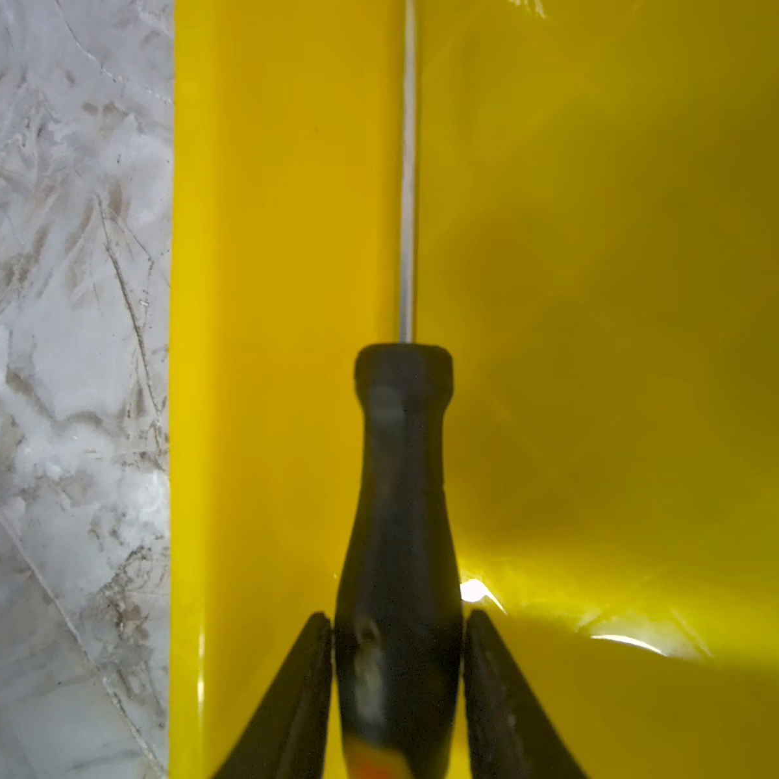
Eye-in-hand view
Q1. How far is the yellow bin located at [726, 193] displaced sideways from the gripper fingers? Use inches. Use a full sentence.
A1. The TCP must translate sideways to align with the yellow bin located at [726, 193], by 3.1 in to the right.

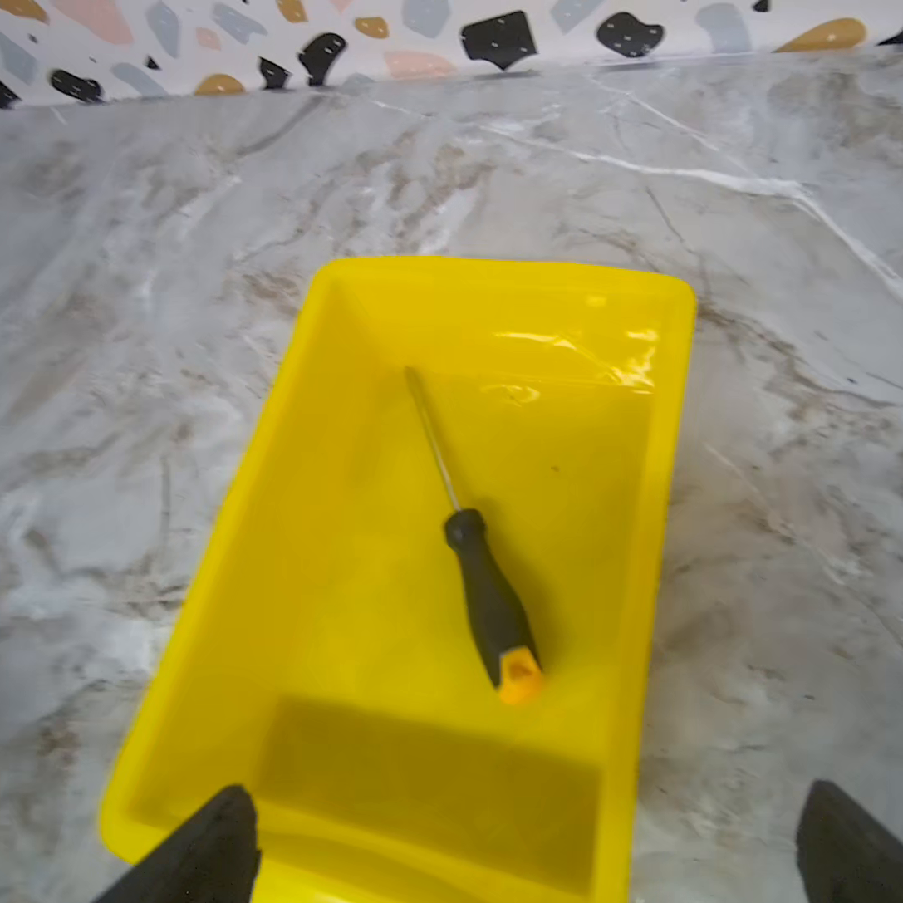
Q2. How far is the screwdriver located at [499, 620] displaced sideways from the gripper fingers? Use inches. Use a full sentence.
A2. The TCP must translate sideways to align with the screwdriver located at [499, 620], by 0.4 in to the left.

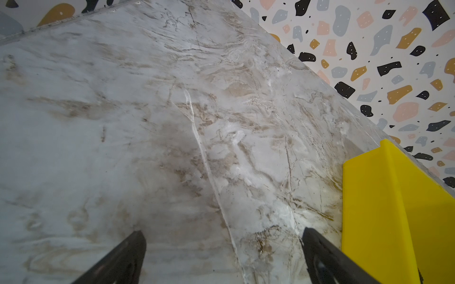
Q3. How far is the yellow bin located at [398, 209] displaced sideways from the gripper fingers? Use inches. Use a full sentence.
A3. The TCP must translate sideways to align with the yellow bin located at [398, 209], by 8.2 in to the right.

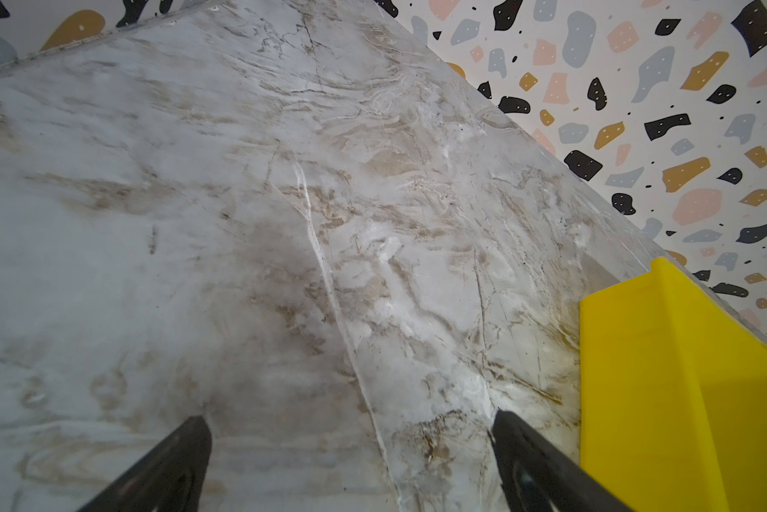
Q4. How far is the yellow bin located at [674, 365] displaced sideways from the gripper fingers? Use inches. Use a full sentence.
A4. The TCP must translate sideways to align with the yellow bin located at [674, 365], by 8.8 in to the right.

